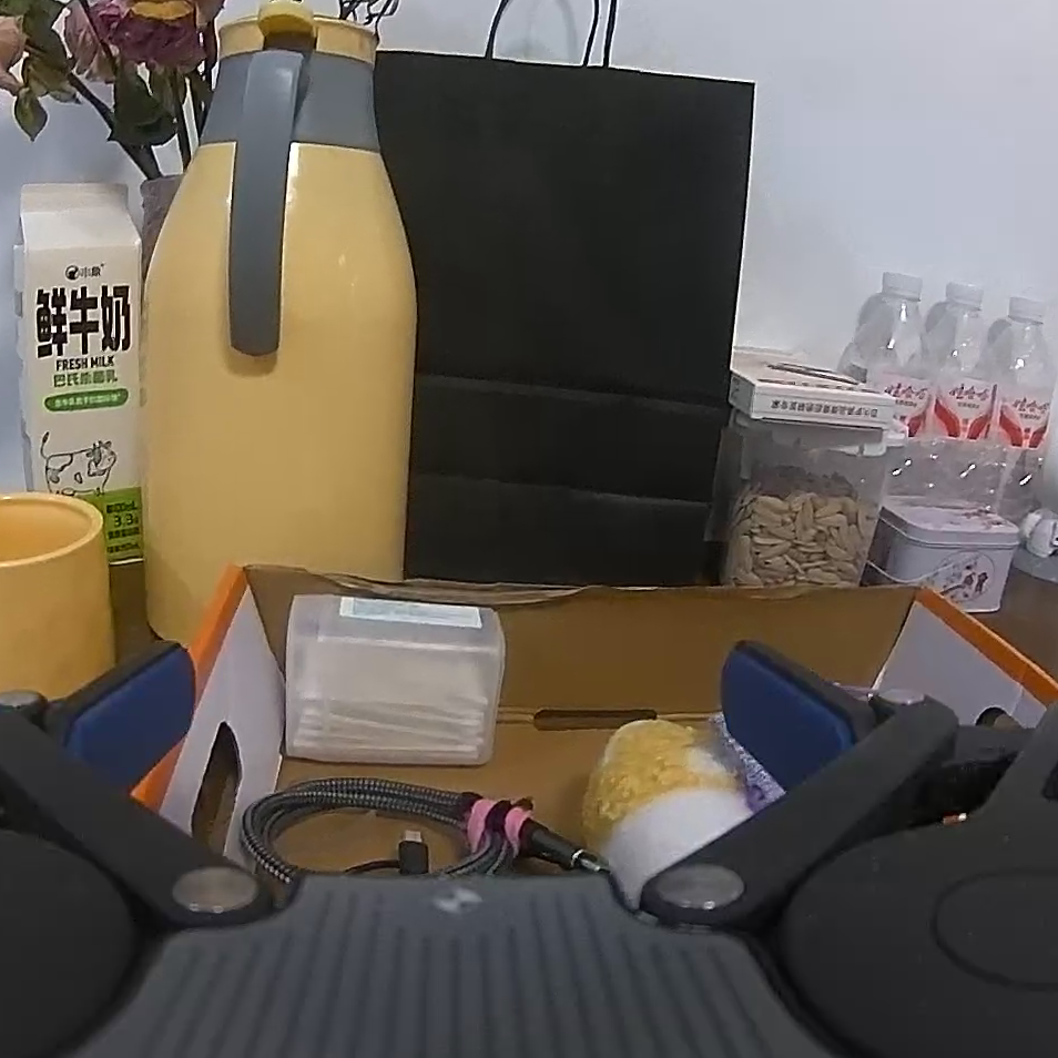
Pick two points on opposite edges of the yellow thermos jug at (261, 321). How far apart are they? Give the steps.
Actual span ≈ 12.8 cm
Opposite edges: (144, 321), (414, 321)
Span in the image = 414 - 144 = 270 px
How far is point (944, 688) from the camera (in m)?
0.323
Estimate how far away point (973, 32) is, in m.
0.524
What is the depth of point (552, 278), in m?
0.487
